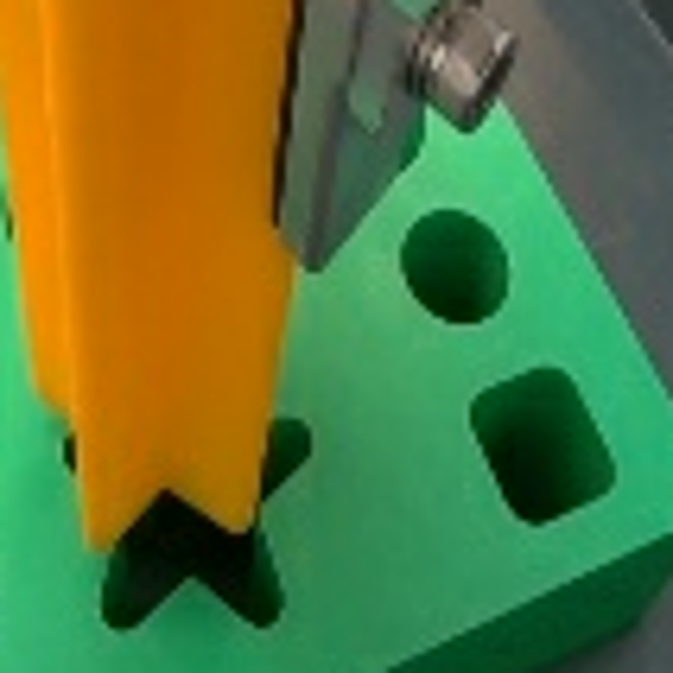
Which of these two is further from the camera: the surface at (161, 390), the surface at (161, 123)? The surface at (161, 390).
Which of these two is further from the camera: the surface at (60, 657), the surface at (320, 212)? The surface at (60, 657).
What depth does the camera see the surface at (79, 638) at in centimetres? Approximately 20.5 centimetres.
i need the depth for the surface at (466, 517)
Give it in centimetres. Approximately 22.9 centimetres.
